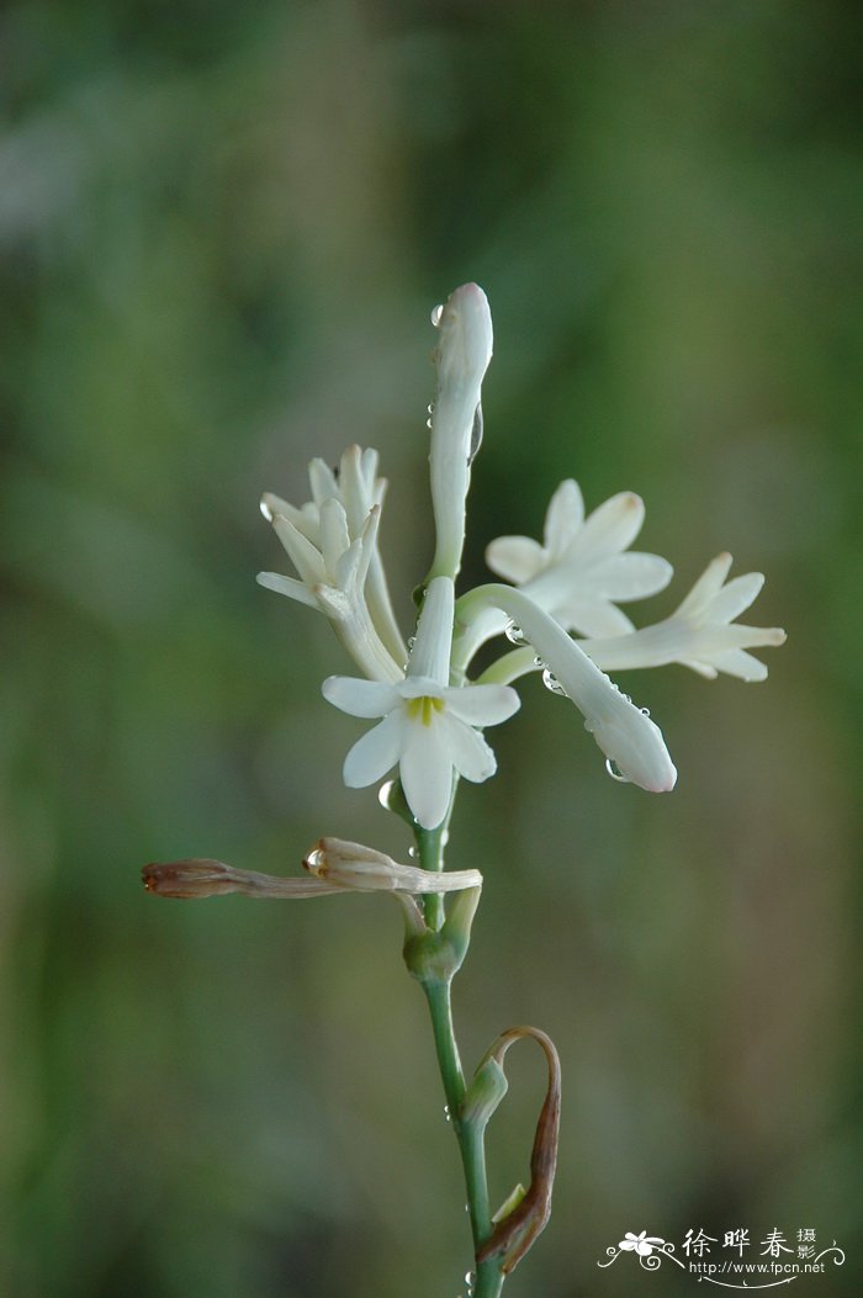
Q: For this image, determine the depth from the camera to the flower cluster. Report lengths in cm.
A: 31.8 centimeters
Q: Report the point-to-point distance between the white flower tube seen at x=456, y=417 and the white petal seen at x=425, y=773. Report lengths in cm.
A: 7.2 centimeters
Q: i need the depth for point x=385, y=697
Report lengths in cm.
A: 29.0 centimeters
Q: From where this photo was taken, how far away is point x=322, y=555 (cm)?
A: 31.0 centimeters
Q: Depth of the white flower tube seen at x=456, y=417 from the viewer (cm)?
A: 32.9 centimeters
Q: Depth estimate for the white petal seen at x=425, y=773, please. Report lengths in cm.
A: 29.0 centimeters
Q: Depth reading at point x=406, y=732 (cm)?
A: 29.4 centimeters
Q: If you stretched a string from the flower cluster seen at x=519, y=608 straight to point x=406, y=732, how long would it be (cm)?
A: 3.7 centimeters
